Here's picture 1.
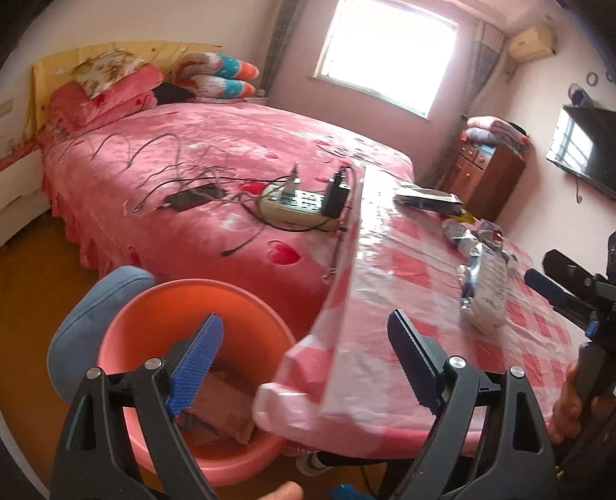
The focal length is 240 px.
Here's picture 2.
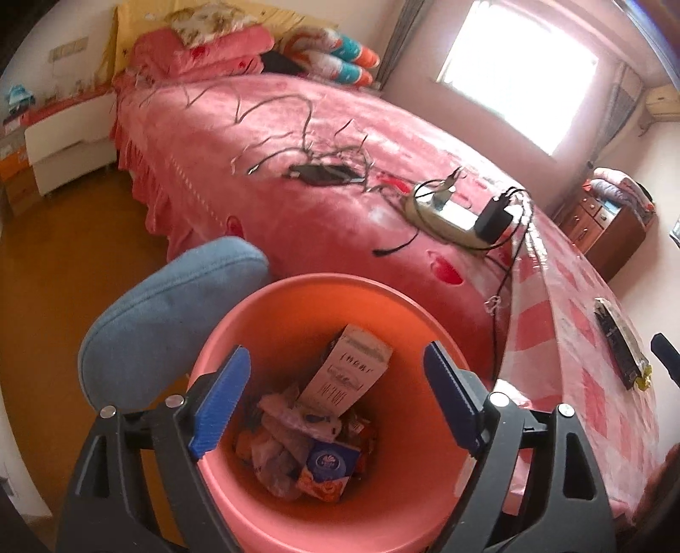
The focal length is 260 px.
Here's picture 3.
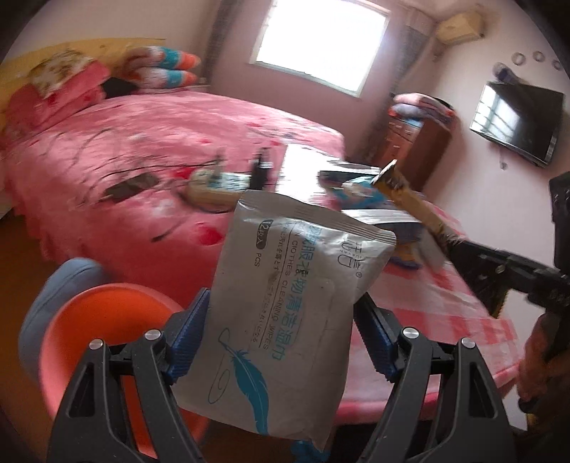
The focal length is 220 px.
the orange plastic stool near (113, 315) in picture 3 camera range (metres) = 0.21
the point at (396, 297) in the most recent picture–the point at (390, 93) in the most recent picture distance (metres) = 2.73
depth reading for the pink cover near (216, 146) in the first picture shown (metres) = 0.72
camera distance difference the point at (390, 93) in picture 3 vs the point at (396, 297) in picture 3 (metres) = 1.75
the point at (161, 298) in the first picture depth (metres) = 0.23
